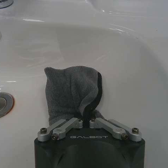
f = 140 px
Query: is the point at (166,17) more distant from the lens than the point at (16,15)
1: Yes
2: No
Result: 1
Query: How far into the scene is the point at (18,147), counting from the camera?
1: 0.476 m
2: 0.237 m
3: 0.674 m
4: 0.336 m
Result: 2
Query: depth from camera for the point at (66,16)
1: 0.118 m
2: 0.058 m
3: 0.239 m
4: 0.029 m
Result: 3
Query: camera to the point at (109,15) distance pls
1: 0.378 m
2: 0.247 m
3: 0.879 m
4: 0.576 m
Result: 2
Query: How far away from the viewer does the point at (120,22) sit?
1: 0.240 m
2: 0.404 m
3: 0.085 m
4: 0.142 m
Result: 1
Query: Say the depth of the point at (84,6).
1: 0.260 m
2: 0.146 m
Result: 1
